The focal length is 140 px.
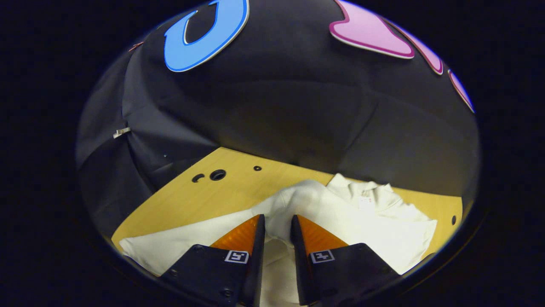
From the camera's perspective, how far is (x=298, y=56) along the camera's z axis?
0.146 m

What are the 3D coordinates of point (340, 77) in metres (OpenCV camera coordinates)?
(0.099, -0.133, 0.152)

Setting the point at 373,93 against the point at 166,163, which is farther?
the point at 166,163

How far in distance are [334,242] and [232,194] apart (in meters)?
0.265

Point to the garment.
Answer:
(365, 218)

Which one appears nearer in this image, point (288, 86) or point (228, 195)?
point (288, 86)

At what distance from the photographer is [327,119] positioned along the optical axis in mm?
228

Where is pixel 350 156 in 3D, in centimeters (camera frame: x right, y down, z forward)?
(17.9, -0.1, 28.1)

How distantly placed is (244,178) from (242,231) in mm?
251

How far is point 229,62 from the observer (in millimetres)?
165

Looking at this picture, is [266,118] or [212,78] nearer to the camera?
[212,78]

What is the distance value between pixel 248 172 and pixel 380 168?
0.344m

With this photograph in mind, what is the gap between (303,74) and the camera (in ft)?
0.564

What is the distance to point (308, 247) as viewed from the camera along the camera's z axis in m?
0.071

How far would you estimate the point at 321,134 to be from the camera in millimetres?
267

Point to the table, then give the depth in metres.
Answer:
(222, 195), 0.293 metres

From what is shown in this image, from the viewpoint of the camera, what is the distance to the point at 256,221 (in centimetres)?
11.4

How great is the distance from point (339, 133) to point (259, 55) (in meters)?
0.218

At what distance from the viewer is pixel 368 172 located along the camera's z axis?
290mm
